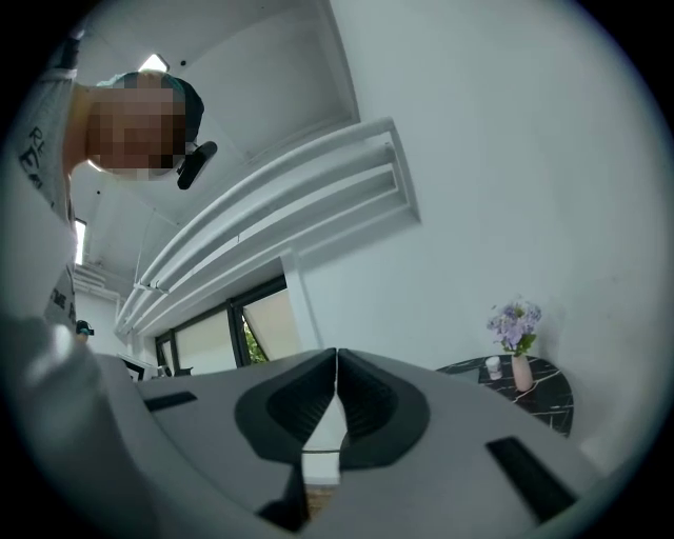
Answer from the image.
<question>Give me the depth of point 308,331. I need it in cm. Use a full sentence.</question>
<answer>In camera coordinates, point 308,331 has a depth of 96 cm.</answer>
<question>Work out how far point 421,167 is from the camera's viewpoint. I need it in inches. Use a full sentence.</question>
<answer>From the lens, point 421,167 is about 28 in away.</answer>
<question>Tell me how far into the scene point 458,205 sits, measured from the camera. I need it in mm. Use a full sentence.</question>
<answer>Relative to the camera, point 458,205 sits at a depth of 583 mm.</answer>
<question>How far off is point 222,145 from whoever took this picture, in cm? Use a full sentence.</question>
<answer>The estimated depth of point 222,145 from the camera is 135 cm.</answer>
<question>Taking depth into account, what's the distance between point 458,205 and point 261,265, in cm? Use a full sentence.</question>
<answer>Between point 458,205 and point 261,265, the distance is 136 cm.</answer>
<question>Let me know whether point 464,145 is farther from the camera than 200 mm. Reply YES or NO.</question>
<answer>YES</answer>
